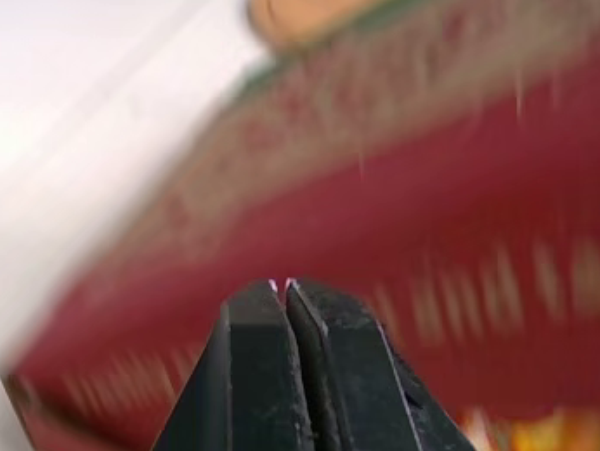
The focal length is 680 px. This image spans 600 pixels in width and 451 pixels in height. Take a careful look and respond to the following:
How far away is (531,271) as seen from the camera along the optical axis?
13.6 cm

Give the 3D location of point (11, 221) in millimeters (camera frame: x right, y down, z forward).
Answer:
(-149, -2, 339)

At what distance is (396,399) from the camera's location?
0.228 ft

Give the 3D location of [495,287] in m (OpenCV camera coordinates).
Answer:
(0.038, 0.012, 0.139)

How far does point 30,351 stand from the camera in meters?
0.224

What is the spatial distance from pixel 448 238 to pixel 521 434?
0.511ft

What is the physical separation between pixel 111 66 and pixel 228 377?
432 millimetres

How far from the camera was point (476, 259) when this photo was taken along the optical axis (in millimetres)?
138

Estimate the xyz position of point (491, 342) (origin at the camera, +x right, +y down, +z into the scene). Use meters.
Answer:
(0.039, 0.024, 0.143)

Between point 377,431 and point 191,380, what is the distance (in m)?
0.021

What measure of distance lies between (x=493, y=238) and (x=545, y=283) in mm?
13

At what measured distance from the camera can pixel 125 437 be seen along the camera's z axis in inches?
8.84

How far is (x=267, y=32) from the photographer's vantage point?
0.527 metres

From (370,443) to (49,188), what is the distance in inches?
13.12

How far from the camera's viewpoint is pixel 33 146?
38.7 centimetres

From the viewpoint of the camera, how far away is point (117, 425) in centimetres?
22.3

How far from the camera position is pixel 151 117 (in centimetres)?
42.6

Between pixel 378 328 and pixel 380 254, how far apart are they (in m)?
0.063
